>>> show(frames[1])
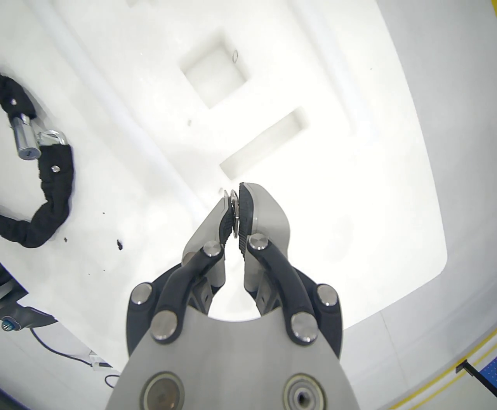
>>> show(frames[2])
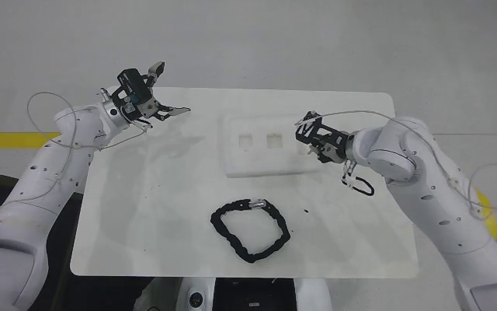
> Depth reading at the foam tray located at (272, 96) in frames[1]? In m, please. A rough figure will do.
~0.18 m.
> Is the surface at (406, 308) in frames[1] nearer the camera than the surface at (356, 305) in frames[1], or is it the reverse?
The surface at (356, 305) in frames[1].
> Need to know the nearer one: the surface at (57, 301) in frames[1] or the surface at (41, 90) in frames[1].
The surface at (41, 90) in frames[1].
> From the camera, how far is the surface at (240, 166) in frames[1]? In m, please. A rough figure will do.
~0.19 m.
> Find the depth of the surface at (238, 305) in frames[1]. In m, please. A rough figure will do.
~0.28 m.
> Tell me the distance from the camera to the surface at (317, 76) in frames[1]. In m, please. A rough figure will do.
~0.18 m.
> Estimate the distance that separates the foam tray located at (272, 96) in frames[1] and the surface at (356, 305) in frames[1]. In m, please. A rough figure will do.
~0.34 m.
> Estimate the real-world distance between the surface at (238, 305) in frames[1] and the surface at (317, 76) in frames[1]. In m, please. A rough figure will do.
~0.32 m.
